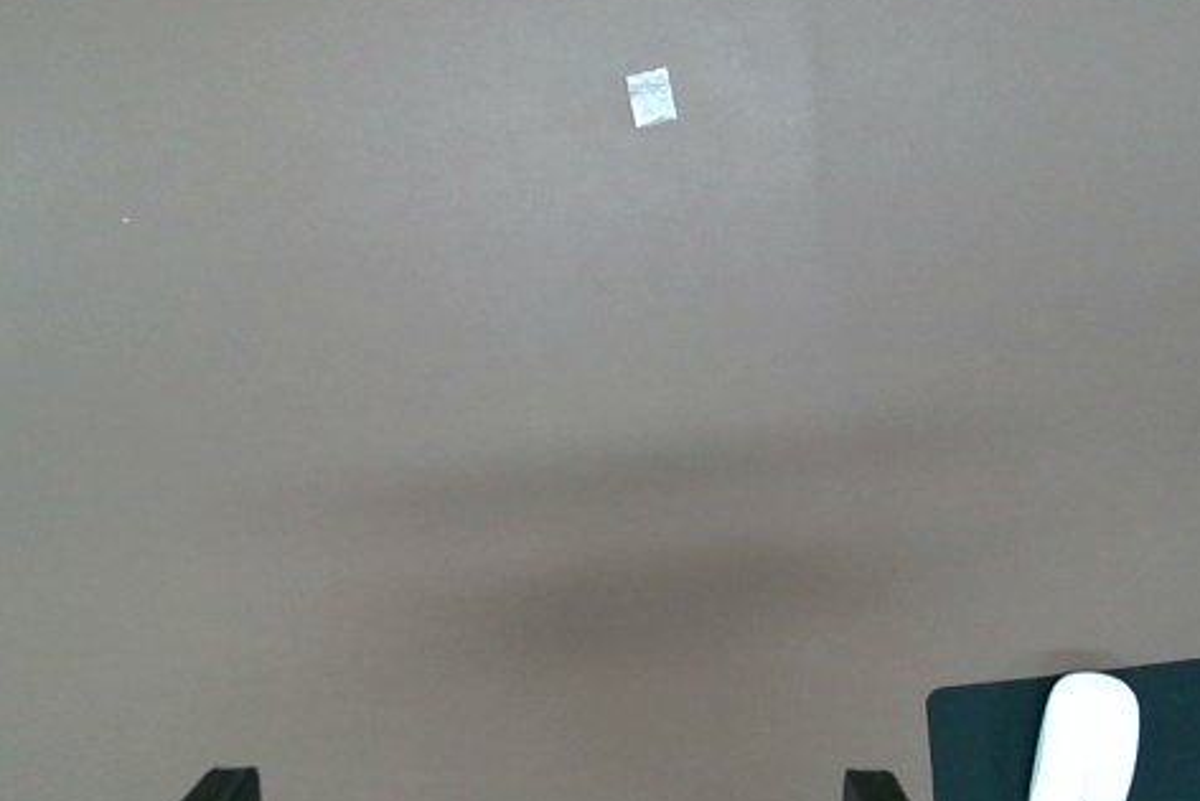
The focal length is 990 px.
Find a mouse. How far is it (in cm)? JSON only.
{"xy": [1086, 753], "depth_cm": 62.0}
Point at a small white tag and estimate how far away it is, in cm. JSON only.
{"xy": [652, 97], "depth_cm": 56.8}
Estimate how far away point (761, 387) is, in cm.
59.7
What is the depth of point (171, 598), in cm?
63.5
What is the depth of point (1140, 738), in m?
0.63
